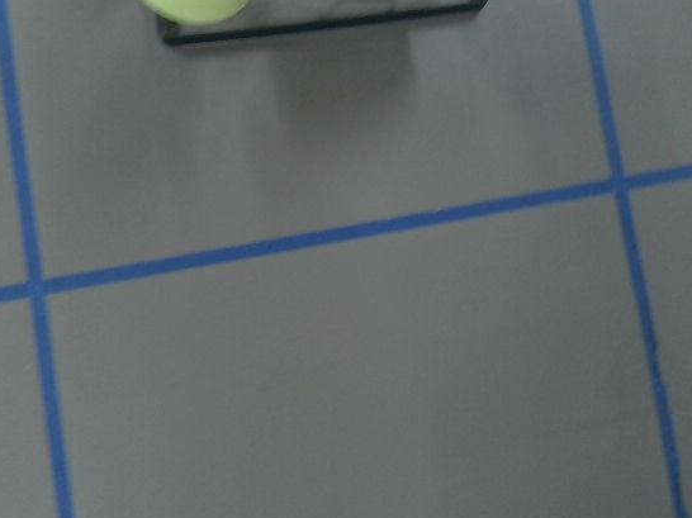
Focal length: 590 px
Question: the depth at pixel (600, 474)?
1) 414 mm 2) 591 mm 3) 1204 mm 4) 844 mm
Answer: 1

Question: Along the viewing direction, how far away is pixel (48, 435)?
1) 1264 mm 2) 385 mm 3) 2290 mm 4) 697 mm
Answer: 2

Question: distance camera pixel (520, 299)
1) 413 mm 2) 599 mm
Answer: 1

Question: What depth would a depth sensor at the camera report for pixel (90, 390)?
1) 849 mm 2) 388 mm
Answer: 2

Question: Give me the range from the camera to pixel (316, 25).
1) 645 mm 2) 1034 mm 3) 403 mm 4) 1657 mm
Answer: 3

